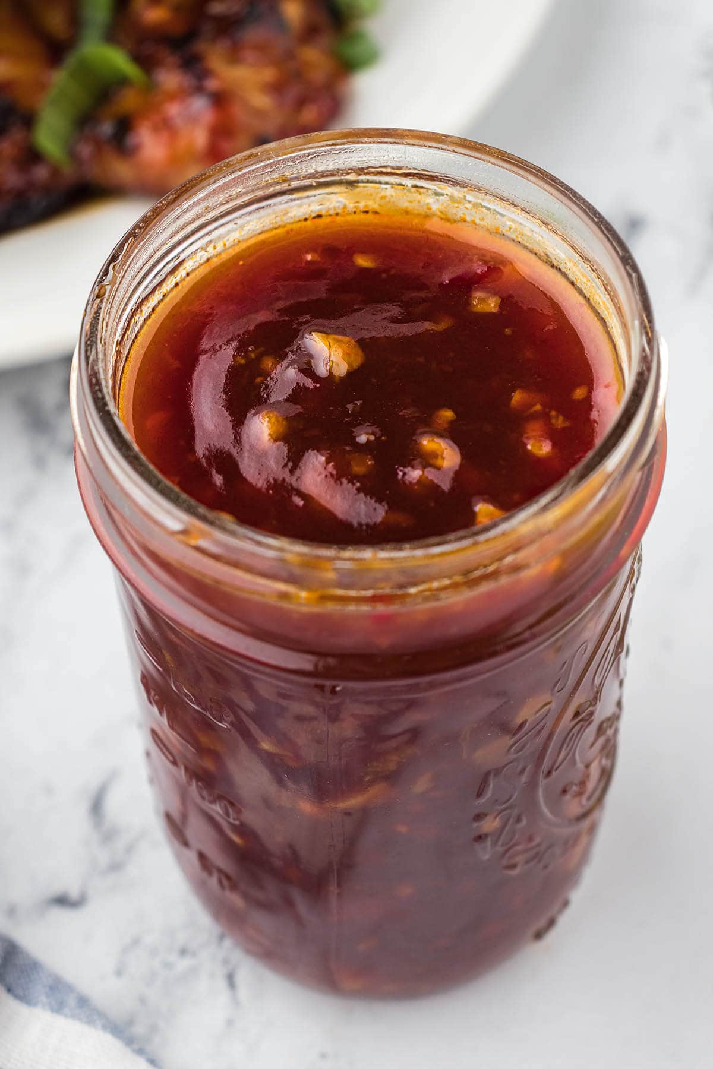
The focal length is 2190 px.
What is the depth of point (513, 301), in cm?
33.4
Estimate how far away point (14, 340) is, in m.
0.46
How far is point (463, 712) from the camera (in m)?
0.32
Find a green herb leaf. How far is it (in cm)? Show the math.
Position in the image: (79, 95)
Edges: (37, 151), (117, 46)
Span in pixels = √((117 − 37)² + (151 − 46)²) = 132 px
Real span ≈ 3.1 cm
Depth = focal length × real span ÷ span in pixels = 2190 × 3.1 ÷ 132 = 51.4 cm
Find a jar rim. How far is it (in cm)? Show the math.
Position in the image: (387, 552)
Edges: (75, 398), (661, 359)
Span in pixels = √((661 − 75)² + (398 − 359)²) = 587 px
Real span ≈ 8.1 cm
Depth = focal length × real span ÷ span in pixels = 2190 × 8.1 ÷ 587 = 30.2 cm
